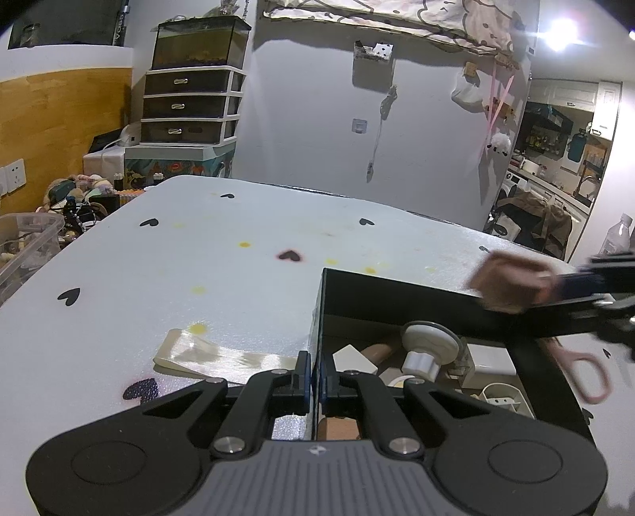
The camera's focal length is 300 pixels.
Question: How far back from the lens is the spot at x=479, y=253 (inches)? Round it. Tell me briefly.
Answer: The estimated depth of the spot at x=479, y=253 from the camera is 20 inches.

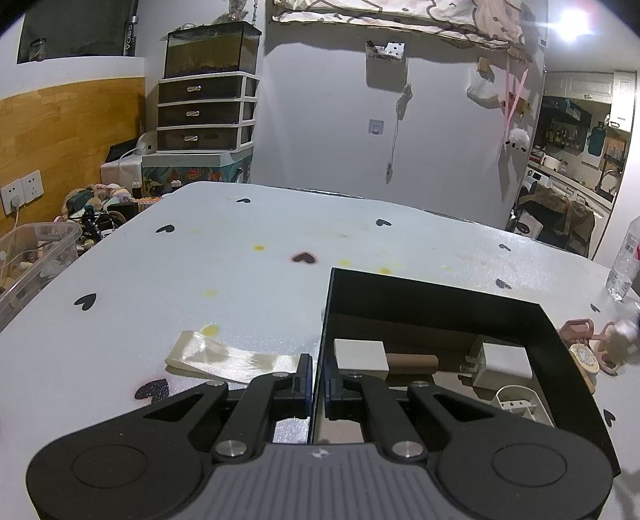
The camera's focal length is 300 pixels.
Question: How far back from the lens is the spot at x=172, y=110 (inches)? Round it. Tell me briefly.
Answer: The estimated depth of the spot at x=172, y=110 from the camera is 32 inches.

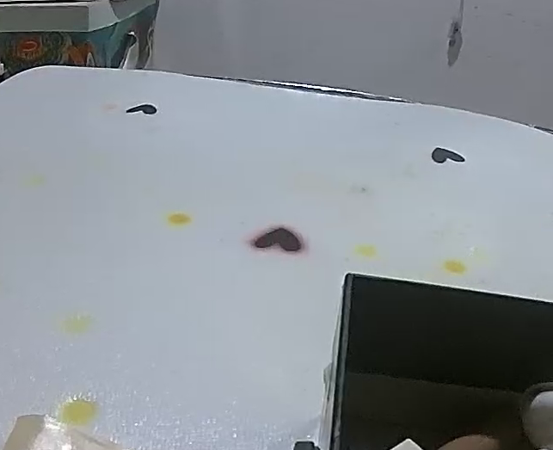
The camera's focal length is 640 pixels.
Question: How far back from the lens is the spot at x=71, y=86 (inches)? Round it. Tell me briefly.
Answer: The estimated depth of the spot at x=71, y=86 from the camera is 23 inches.

